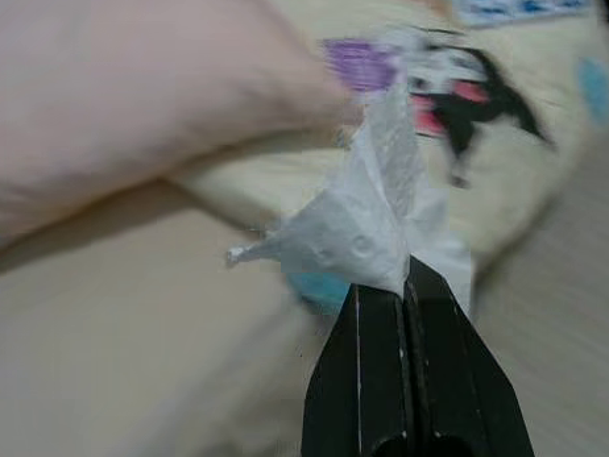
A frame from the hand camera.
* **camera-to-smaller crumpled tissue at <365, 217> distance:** 0.09 m
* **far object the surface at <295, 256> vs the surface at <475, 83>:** the surface at <475, 83>
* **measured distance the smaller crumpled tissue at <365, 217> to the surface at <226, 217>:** 0.41 m
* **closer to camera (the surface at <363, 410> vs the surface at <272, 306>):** the surface at <363, 410>
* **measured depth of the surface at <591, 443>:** 0.79 m
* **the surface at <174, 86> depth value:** 0.45 m
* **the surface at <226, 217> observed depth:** 0.49 m
